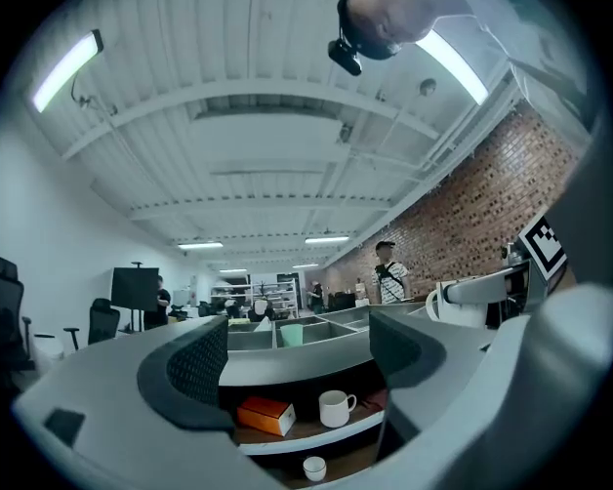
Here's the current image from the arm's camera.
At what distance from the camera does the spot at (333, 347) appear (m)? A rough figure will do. That's 0.30 m.
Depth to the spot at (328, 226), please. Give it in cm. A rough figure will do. Roughly 423 cm from the viewpoint.
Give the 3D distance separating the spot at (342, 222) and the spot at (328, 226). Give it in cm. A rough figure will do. Somewhere around 43 cm.
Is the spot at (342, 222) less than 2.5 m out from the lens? No.
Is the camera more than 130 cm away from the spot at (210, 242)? Yes.
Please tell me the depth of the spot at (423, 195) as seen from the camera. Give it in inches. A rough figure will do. Somewhere near 92 in.
